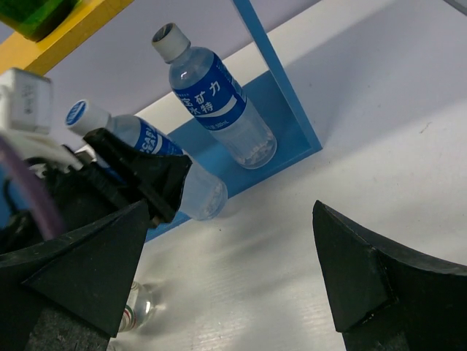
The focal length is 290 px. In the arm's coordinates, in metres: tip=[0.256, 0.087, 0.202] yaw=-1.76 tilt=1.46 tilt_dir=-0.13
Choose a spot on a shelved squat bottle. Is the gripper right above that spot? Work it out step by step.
Shelved squat bottle: at (203, 84)
Where the gripper would land: (332, 283)
Gap right in the image ~ -0.056 m
Gap up in the image ~ 0.164 m
Image right, in the arm's axes = (cos(yaw), sin(yaw)) = (cos(-1.76), sin(-1.76)) = (-0.188, -0.982)
Image up, in the arm's axes = (-sin(yaw), cos(yaw)) = (0.982, -0.188)
Move = gap right * image right + gap up * image up = -0.056 * (-0.188, -0.982) + 0.164 * (0.982, -0.188) = (0.172, 0.024) m
Target = tip + move = (0.256, 0.087) + (0.172, 0.024) = (0.428, 0.111) m
Length of the move = sqrt(0.172**2 + 0.024**2) = 0.174 m
Lined up (within 0.02 m)? 0.174 >= 0.02, so no
